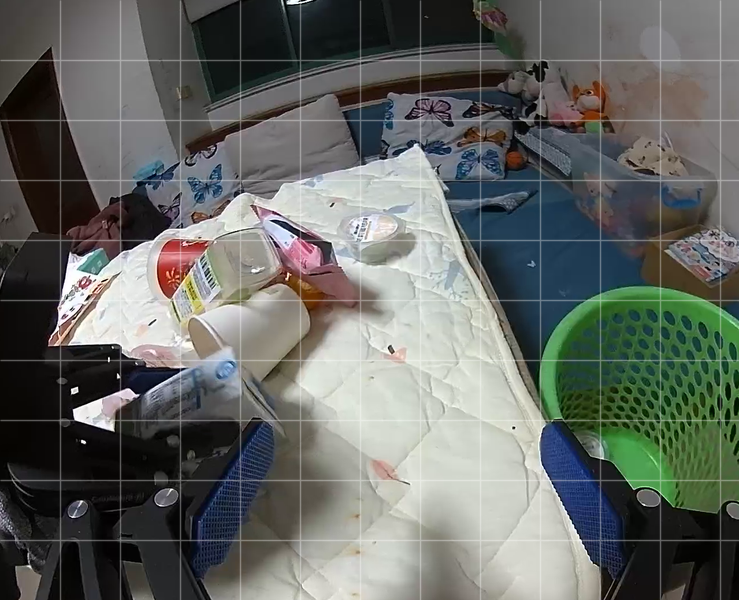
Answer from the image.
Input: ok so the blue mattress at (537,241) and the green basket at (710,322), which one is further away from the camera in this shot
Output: the blue mattress
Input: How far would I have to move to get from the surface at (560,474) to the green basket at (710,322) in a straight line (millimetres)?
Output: 353 mm
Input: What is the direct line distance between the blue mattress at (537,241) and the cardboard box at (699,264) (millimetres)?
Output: 459 mm
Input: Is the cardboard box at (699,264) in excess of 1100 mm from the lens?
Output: nope
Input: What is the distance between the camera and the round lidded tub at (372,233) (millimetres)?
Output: 385 mm
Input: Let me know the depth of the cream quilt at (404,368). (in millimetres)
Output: 257 mm
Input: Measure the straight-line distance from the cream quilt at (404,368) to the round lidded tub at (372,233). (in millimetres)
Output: 179 mm
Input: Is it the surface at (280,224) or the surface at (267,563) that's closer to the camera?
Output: the surface at (267,563)
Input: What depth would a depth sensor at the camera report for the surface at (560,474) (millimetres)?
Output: 85 mm
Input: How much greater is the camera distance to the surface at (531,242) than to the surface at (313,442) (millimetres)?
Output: 688 mm
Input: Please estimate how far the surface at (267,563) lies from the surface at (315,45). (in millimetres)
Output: 2721 mm
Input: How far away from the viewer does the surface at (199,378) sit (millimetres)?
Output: 200 mm
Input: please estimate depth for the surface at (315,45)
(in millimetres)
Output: 2027 mm
